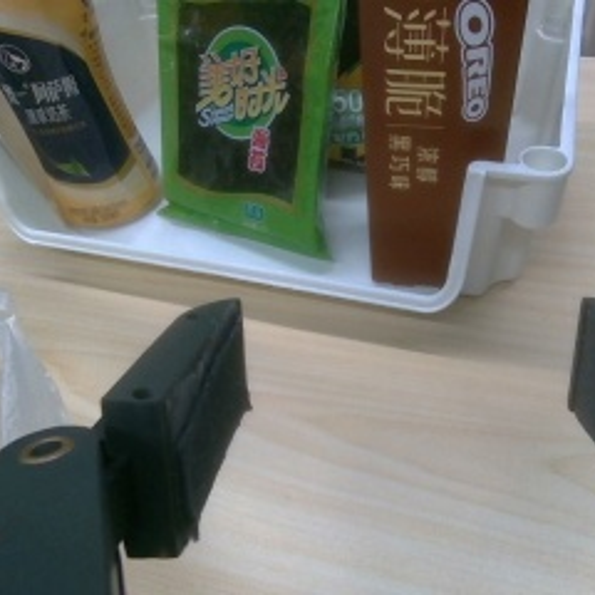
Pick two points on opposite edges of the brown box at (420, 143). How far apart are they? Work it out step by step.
True size ≈ 5.2 cm
Edge pixels: (365, 143), (504, 143)
Size in pixels = 504 - 365 = 139 px
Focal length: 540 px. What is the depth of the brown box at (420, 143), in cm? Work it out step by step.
Depth = focal length * true size / size in pixels = 540 * 5.2 / 139 = 20.2 cm
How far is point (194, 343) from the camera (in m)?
0.082
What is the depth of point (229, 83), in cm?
26.0
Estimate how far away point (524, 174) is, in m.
0.186
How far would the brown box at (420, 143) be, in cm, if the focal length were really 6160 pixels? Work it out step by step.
Depth = focal length * true size / size in pixels = 6160 * 5.2 / 139 = 230.4 cm
